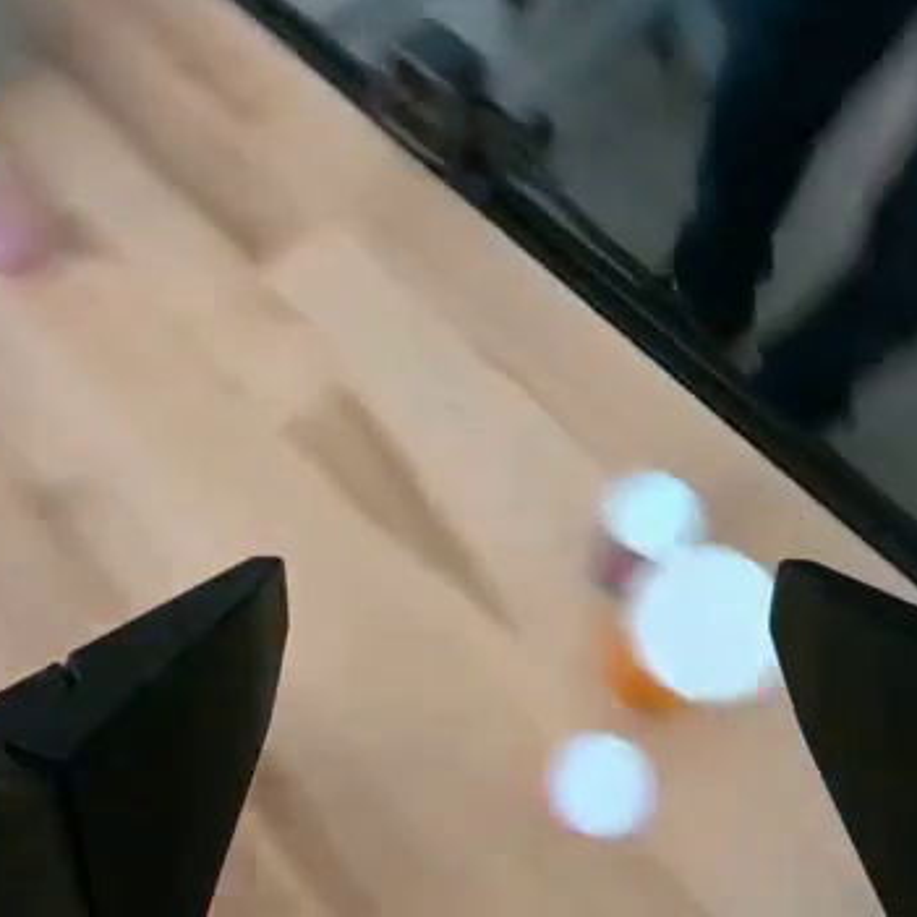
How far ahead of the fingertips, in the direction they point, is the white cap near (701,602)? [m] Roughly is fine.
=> 0.12 metres.
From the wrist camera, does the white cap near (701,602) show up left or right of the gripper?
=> Right.
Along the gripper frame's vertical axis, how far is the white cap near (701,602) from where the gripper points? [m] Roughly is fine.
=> 0.07 metres down.
